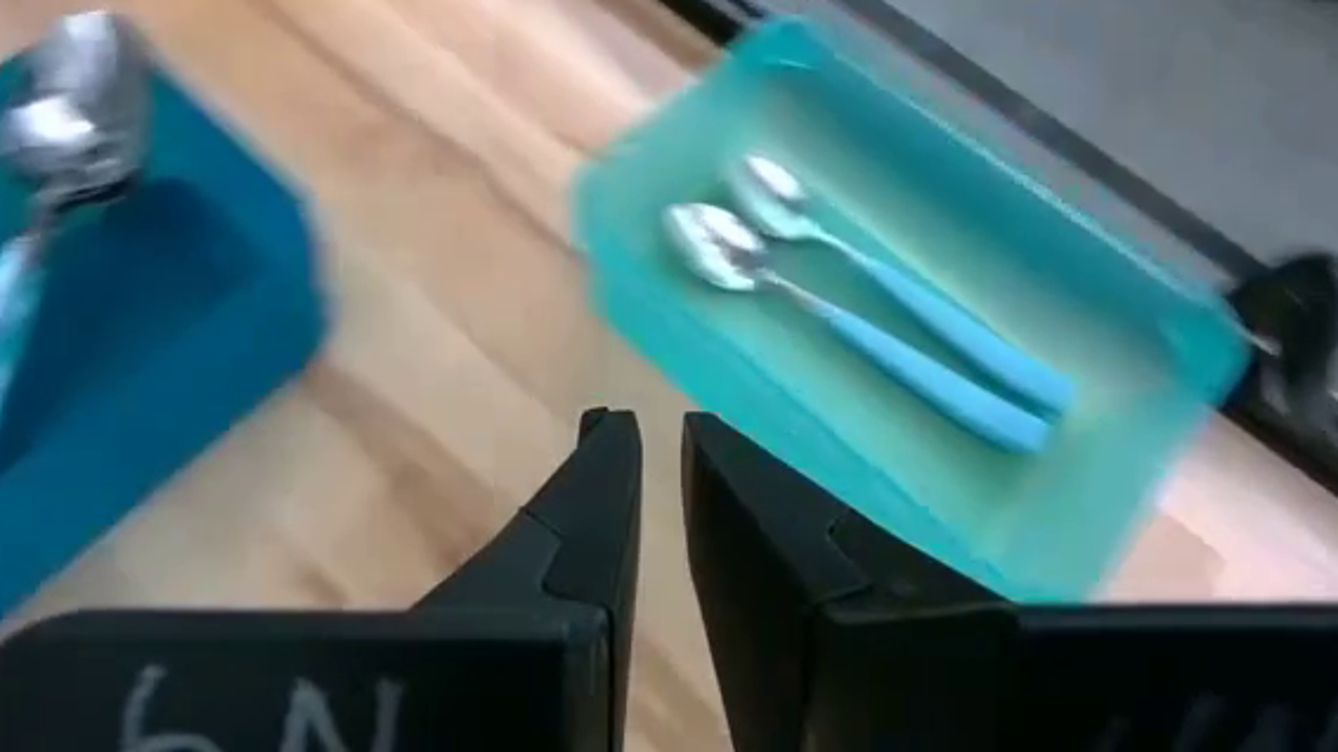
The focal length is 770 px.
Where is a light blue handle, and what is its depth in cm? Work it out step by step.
Location: (982, 412)
Edges: (833, 328), (1043, 446)
Size in pixels = sqrt((1043 - 833)^2 + (446 - 328)^2) = 241 px
Physical size ≈ 8.3 cm
Depth = focal length * physical size / size in pixels = 770 * 8.3 / 241 = 26.5 cm
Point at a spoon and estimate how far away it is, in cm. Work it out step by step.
Location: (719, 244)
Edges: (667, 213), (1026, 451)
Size in pixels = sqrt((1026 - 667)^2 + (451 - 213)^2) = 431 px
Physical size ≈ 15.5 cm
Depth = focal length * physical size / size in pixels = 770 * 15.5 / 431 = 27.7 cm
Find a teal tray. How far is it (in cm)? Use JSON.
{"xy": [1024, 519], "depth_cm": 26.1}
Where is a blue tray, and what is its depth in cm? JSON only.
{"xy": [173, 240], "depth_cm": 29.4}
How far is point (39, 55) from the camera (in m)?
0.242
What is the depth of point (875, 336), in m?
0.286
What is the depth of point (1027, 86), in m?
1.528
